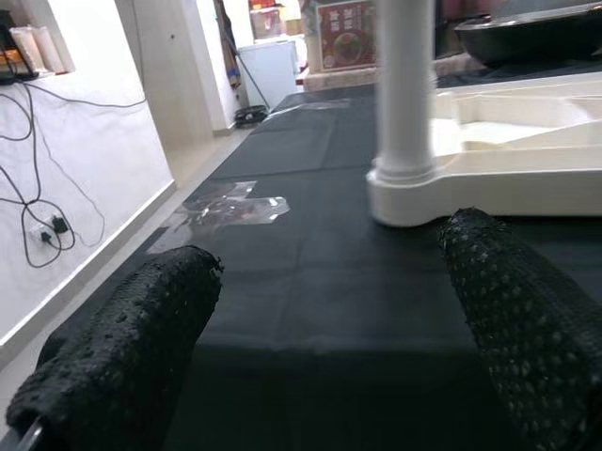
the spot at (550, 355) range from camera: 6.1 centimeters
the spot at (158, 381) range from camera: 6.6 centimeters
the spot at (129, 292) range from camera: 7.1 centimeters
the spot at (270, 329) range from camera: 20.8 centimeters
the spot at (560, 143) range from camera: 28.2 centimeters
the spot at (170, 318) range from camera: 7.2 centimeters
